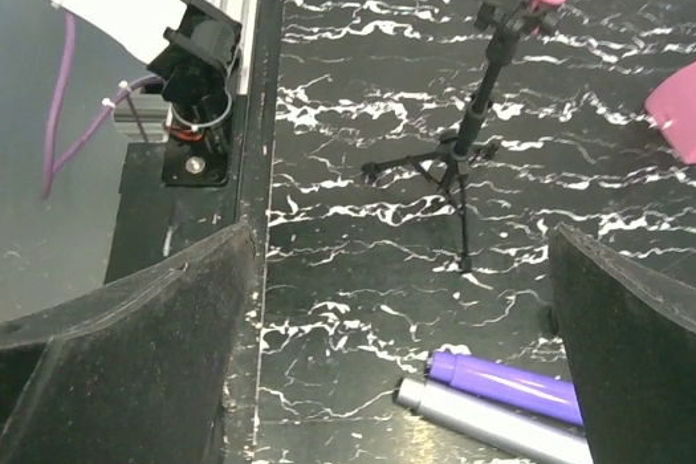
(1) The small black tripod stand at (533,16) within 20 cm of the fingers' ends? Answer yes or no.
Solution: No.
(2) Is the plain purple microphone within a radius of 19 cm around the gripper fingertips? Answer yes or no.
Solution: No.
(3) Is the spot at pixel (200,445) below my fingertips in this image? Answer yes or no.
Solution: Yes.
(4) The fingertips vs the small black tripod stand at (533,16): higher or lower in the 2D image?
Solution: Lower.
